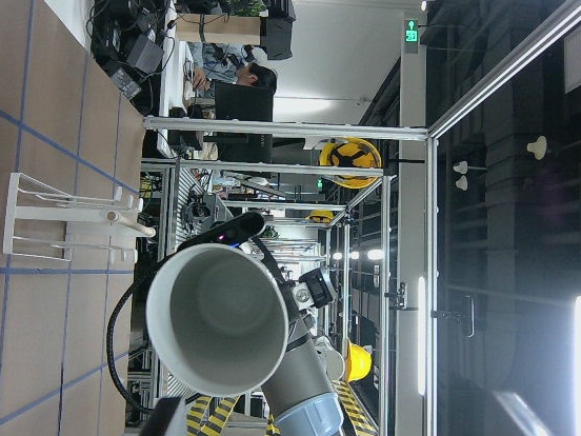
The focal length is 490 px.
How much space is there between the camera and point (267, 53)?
2.455m

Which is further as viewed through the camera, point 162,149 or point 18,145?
point 162,149

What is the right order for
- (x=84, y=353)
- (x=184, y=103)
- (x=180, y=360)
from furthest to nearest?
1. (x=184, y=103)
2. (x=84, y=353)
3. (x=180, y=360)

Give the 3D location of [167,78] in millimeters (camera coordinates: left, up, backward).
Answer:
(543, 618, -2175)

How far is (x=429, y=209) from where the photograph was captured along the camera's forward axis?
1533mm

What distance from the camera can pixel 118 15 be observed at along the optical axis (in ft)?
4.210

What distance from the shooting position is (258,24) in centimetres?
235.5

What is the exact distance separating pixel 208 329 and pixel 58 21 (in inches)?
31.92

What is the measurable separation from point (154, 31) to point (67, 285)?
0.794 meters

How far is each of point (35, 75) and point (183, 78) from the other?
5.674 feet

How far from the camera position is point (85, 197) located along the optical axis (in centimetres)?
109.8

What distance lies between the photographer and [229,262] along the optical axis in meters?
0.377

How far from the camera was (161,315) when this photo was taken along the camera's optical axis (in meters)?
0.336

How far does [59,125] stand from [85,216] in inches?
10.44

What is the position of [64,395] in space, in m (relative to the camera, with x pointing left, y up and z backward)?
(0.475, -0.374, -1.024)

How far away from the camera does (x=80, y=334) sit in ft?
3.588

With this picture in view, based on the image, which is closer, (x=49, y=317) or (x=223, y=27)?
(x=49, y=317)

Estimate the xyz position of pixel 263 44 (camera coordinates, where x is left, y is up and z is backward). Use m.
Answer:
(0.132, 0.851, -2.410)

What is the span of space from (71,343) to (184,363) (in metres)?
0.823

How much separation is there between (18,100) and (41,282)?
12.91 inches

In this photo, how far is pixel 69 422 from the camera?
1.054m

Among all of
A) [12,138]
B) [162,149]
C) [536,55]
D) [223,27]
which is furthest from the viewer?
[223,27]

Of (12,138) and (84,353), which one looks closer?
(12,138)
